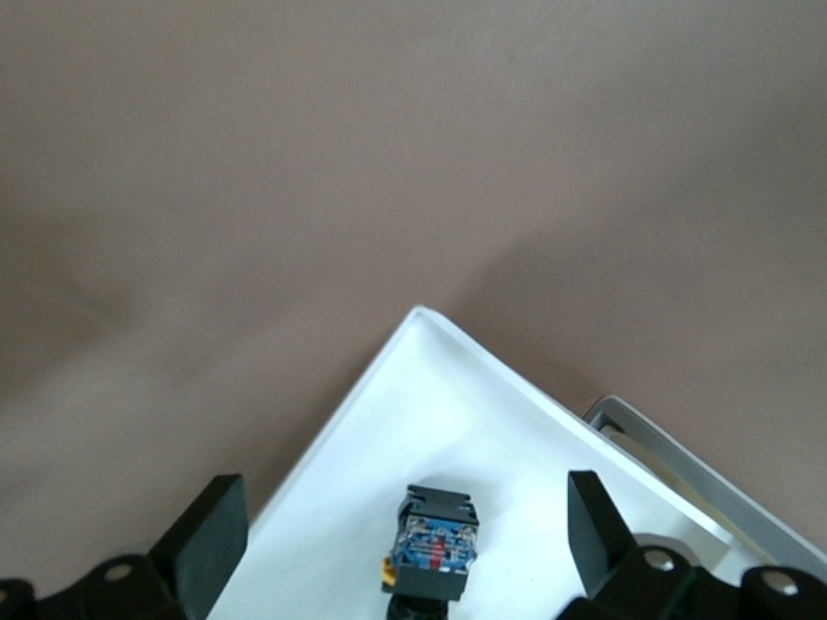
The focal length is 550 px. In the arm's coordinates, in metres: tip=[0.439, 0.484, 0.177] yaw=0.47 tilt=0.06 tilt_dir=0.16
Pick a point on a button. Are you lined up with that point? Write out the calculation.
Button: pixel (436, 547)
Going straight down, the gripper lands at: (405, 378)
Error right in the picture ~ 0.013 m
Error up in the picture ~ -0.073 m
Picture right, in the arm's axes = (cos(yaw), sin(yaw)) = (cos(0.47), sin(0.47)) = (0.892, 0.453)
Picture up, in the arm's axes = (-sin(yaw), cos(yaw)) = (-0.453, 0.892)
Move = error right * picture right + error up * picture up = 0.013 * (0.892, 0.453) + (-0.073) * (-0.453, 0.892) = (0.045, -0.059) m
Goal = tip + move = (0.439, 0.484) + (0.045, -0.059) = (0.484, 0.425) m
Length of the move = sqrt(0.045**2 + (-0.059)**2) = 0.074 m
Lined up (within 0.02 m)? 0.074 >= 0.02, so no
